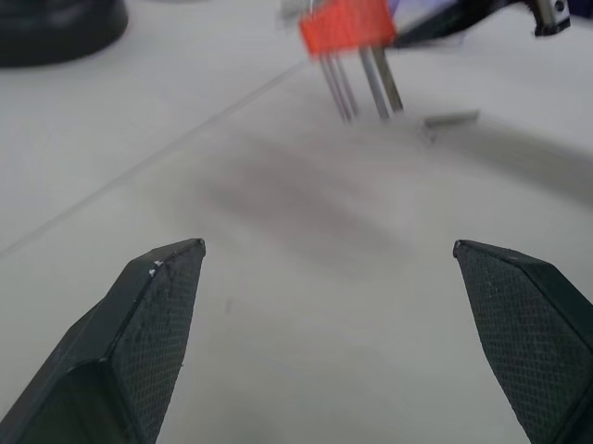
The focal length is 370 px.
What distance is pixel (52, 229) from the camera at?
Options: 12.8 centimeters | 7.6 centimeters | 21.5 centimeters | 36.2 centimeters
21.5 centimeters
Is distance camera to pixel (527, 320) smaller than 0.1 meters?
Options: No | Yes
Yes
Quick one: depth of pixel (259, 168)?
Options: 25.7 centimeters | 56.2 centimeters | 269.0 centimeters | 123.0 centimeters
25.7 centimeters
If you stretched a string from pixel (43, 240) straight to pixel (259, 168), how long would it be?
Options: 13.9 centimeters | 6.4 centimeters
13.9 centimeters
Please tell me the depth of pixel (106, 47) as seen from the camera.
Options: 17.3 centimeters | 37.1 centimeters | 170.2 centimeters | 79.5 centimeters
37.1 centimeters
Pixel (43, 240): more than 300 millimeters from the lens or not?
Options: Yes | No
No
